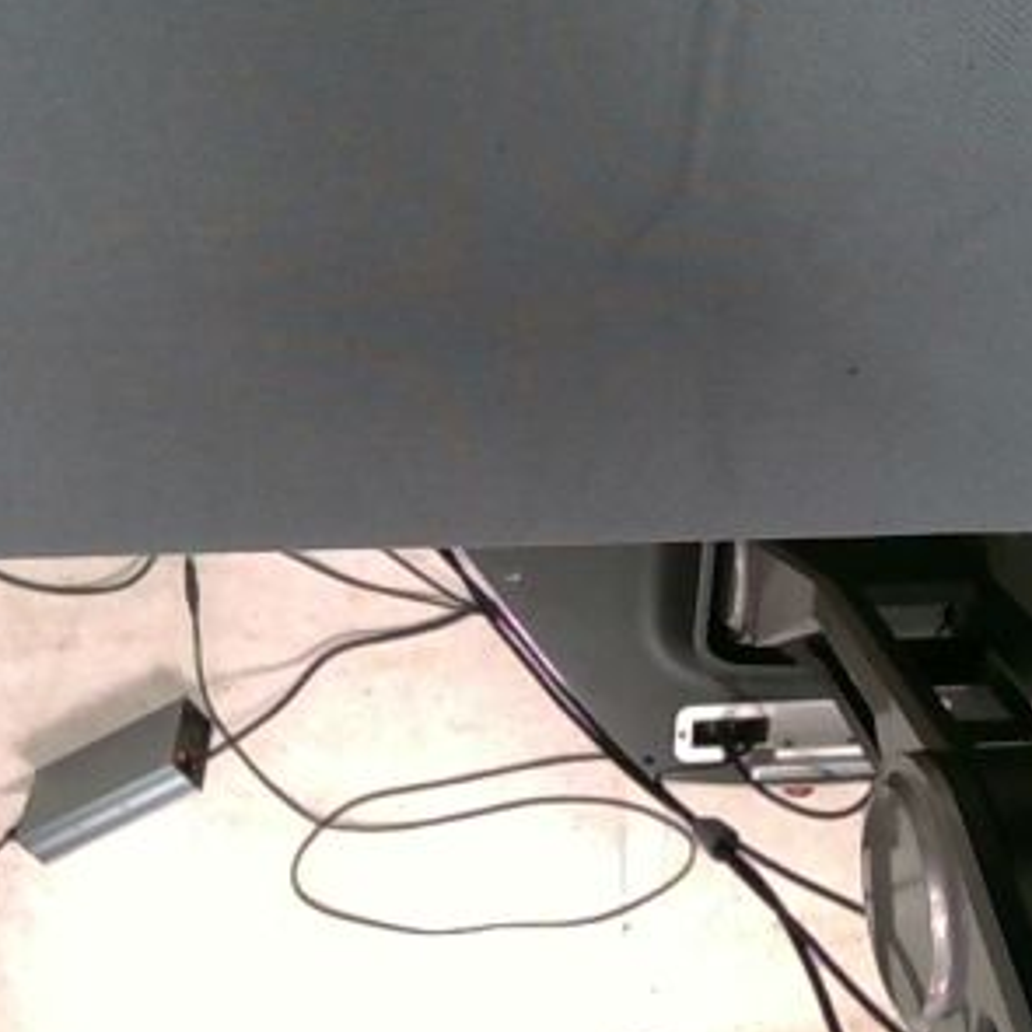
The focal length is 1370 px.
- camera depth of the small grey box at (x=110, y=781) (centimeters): 135
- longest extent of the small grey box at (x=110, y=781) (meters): 0.22
